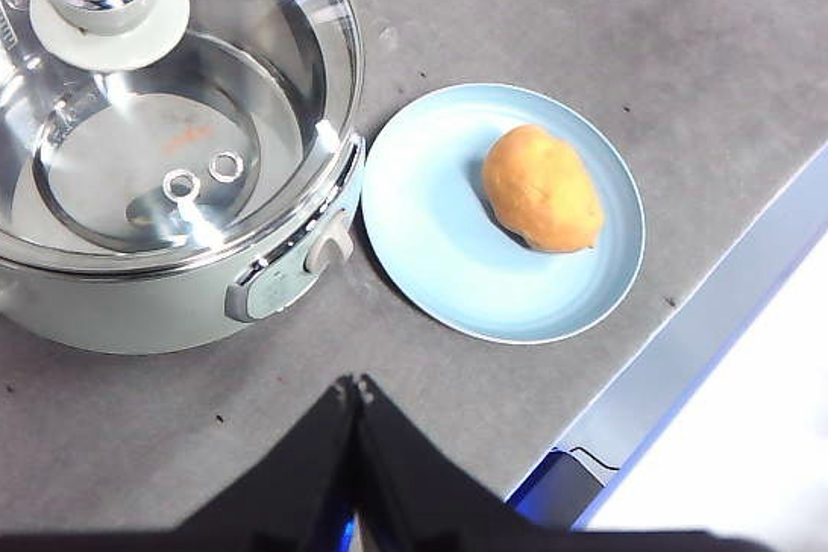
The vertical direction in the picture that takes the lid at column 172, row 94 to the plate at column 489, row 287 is down.
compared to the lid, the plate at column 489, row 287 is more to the right in this shot.
